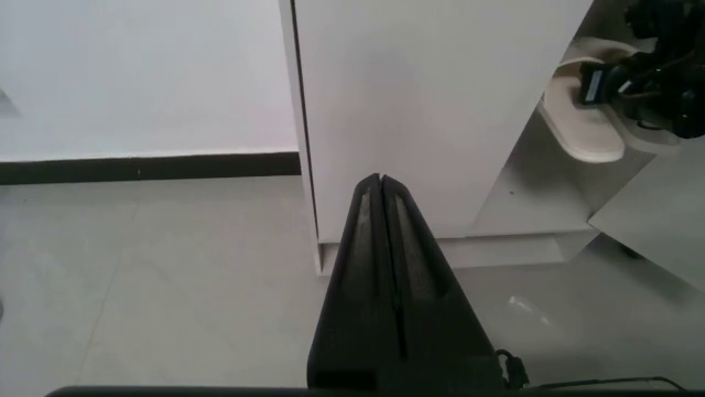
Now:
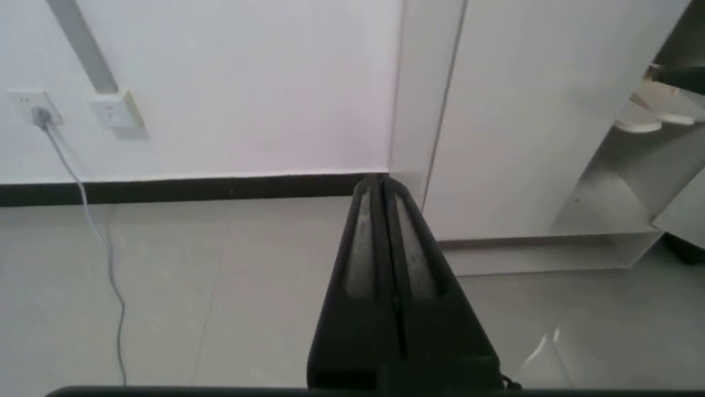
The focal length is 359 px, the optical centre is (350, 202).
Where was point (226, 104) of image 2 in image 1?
[94, 75]
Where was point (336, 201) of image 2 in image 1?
[250, 182]
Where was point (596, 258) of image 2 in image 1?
[534, 253]
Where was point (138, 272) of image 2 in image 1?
[19, 266]
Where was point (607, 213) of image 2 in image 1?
[542, 209]
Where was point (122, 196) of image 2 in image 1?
[6, 178]
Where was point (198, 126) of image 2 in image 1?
[69, 100]
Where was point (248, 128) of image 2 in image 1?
[130, 103]
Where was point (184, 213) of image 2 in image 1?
[80, 196]
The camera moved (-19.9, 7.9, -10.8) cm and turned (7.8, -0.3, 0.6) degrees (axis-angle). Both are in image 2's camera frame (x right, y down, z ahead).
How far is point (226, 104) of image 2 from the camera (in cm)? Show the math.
Same point in image 1: (94, 75)
Lens distortion: small
Corrected for the turn = (94, 75) rotated by (-7.8, 0.3, -0.6) degrees = (105, 131)
Disparity in x = 105 - 226 = -121 px
Pixels from centre = 105 - 350 = -245 px
Depth = (focal length * move right - pixels from centre * move ahead) / disparity = (359 * (-19.9) - (-245) * (-10.8)) / (-121) = (-7144.1 - 2646) / (-121) = -9790.1 / (-121) = 80.9 cm
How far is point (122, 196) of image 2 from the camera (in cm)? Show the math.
Same point in image 1: (6, 178)
Lens distortion: small
Corrected for the turn = (6, 178) rotated by (-7.8, 0.3, -0.6) degrees = (9, 231)
Disparity in x = 9 - 122 = -113 px
Pixels from centre = 9 - 350 = -341 px
Depth = (focal length * move right - pixels from centre * move ahead) / disparity = (359 * (-19.9) - (-341) * (-10.8)) / (-113) = (-7144.1 - 3682.8) / (-113) = -10826.9 / (-113) = 95.8 cm
